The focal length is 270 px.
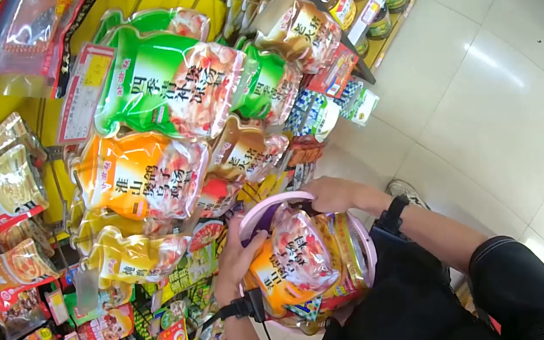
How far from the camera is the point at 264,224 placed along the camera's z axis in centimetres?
58.4

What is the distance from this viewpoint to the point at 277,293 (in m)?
0.461

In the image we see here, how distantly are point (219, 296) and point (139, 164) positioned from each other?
0.913 feet

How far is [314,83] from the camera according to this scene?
0.697 metres

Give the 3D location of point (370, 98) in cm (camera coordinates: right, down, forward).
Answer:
(39.0, -30.4, 101.4)

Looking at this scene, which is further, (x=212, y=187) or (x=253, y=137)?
(x=212, y=187)

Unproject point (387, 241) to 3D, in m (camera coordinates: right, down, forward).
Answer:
(0.202, 0.125, 0.425)

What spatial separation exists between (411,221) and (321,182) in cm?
18.1

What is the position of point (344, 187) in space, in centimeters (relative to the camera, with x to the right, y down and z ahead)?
(12.8, 3.0, 45.7)

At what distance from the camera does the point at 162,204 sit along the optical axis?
395 millimetres

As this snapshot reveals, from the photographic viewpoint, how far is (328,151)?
4.338 ft

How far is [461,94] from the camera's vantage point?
102.1cm

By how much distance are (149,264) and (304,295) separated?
281 mm

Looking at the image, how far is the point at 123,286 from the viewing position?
0.599 m

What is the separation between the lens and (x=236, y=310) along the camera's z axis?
0.425 metres

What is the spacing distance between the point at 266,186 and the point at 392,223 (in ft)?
1.555

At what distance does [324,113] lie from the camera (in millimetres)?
767

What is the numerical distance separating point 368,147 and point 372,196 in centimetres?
92.2

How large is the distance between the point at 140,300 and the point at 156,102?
33.54 inches
